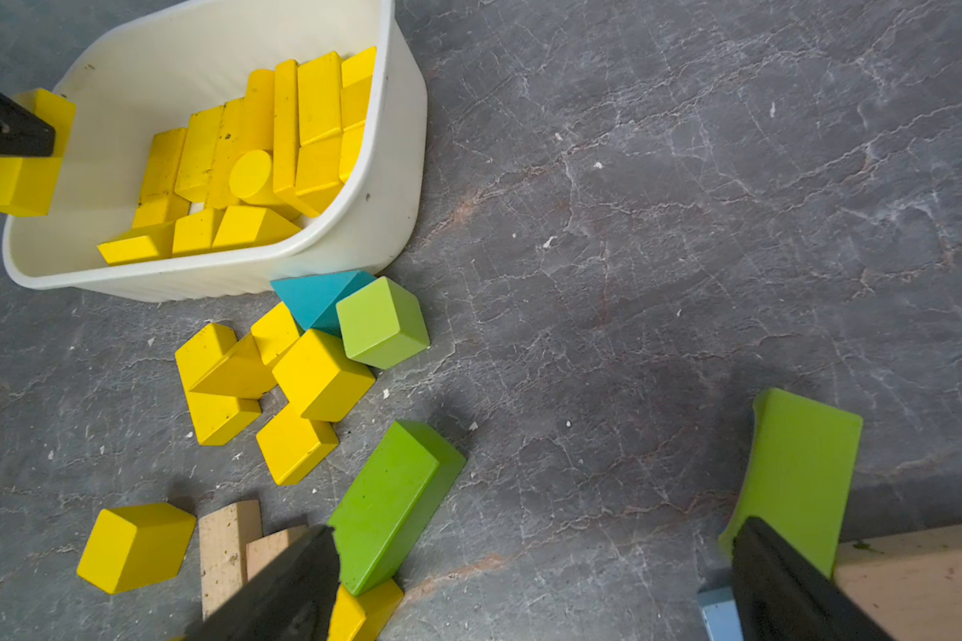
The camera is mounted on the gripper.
Suppose the image is cut down the middle and the two halves trade places. Would the teal wedge then sit in the left-hand half?
A. yes B. no
Answer: B
In a top-to-bottom list of what's in the photo, would the teal wedge be placed after the green bar?
A. yes B. no
Answer: B
Using top-left origin pixel coordinates, which of the green bar or the teal wedge has the minimum vertical coordinate?
A. the green bar B. the teal wedge
Answer: B
